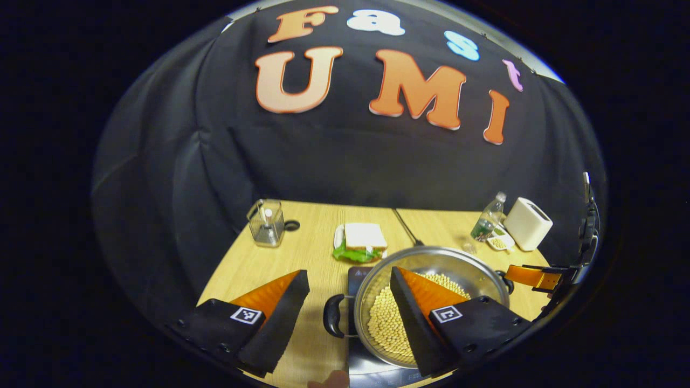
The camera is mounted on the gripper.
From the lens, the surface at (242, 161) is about 0.632 meters away.
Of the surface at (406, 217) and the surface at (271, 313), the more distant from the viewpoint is the surface at (406, 217).
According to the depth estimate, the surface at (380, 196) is 0.699 meters from the camera.
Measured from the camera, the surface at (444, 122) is 0.508 meters away.
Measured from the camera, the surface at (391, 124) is 0.528 meters away.
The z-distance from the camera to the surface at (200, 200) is 0.528 meters.
